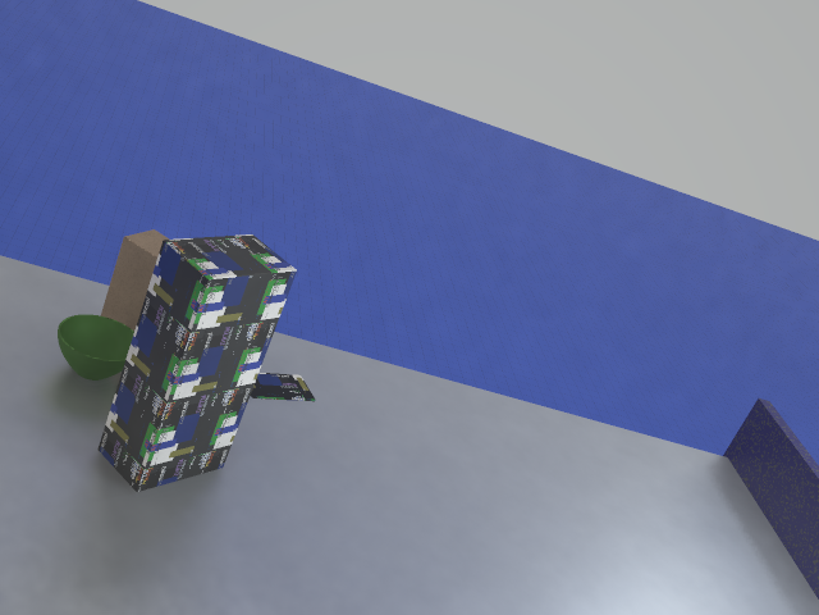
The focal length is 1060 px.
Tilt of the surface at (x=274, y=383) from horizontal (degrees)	0 deg
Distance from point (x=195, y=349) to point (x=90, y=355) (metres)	0.272 m
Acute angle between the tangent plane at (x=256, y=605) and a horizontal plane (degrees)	0 deg
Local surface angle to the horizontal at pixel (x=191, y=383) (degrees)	90 deg
